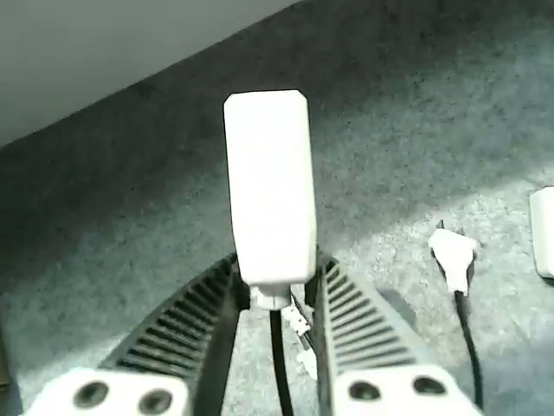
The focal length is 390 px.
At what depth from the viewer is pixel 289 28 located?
28.7 cm

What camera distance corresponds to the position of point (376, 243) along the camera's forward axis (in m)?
0.245

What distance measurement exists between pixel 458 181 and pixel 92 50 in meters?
0.253

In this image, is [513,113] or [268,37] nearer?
[513,113]

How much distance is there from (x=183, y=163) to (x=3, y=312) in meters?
0.166

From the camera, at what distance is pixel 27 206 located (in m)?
0.293

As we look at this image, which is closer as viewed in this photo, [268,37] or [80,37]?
[80,37]

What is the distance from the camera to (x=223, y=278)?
0.113 m

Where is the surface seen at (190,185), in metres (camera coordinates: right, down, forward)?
(-0.061, -0.016, 0.275)

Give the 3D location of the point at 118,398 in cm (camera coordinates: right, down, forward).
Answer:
(-2.8, 3.4, 7.0)

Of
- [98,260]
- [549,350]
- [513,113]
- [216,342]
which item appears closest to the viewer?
[216,342]

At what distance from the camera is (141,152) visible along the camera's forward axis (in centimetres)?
28.7

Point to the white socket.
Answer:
(268, 183)

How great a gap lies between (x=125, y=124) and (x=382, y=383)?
275 millimetres

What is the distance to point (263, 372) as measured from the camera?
0.240 meters

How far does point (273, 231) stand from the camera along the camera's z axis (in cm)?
10.6

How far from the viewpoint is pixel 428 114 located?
0.256 m
